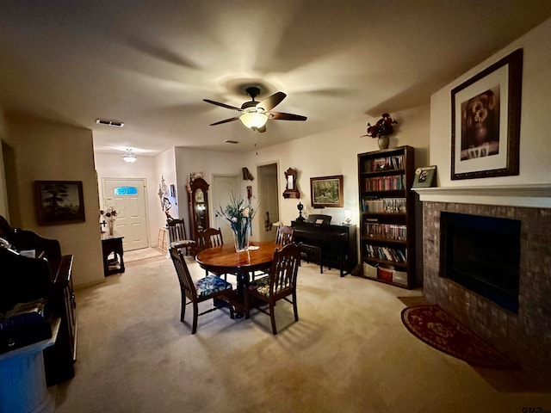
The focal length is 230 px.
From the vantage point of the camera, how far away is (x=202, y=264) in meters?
2.47

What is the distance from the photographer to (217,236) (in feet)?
12.1

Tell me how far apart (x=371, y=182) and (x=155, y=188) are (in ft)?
18.8

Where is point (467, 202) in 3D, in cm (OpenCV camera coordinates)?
(190, -4, 229)

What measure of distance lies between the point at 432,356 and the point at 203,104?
137 inches

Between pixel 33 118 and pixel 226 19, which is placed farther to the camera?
pixel 33 118

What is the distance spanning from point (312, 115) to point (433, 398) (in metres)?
3.31

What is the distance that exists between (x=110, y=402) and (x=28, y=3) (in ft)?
8.39

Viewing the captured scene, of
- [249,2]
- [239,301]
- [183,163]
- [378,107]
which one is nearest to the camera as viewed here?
[249,2]

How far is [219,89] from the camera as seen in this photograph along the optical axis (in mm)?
2449

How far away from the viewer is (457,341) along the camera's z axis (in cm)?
212

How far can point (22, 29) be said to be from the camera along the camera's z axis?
1.50 meters

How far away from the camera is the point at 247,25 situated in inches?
61.3

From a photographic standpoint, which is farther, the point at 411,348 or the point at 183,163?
the point at 183,163

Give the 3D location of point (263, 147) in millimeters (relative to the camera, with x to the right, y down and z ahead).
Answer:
(-305, -1440, 5613)

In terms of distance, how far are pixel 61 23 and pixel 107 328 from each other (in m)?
2.76

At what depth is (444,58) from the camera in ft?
6.72

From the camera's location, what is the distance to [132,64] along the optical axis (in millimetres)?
1957

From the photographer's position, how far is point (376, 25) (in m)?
1.59

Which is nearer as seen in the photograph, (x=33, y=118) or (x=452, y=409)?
(x=452, y=409)

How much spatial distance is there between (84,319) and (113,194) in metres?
4.08

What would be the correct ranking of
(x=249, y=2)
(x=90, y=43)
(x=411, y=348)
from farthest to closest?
(x=411, y=348)
(x=90, y=43)
(x=249, y=2)

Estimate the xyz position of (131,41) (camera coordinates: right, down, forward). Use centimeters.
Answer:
(-105, -120, 167)
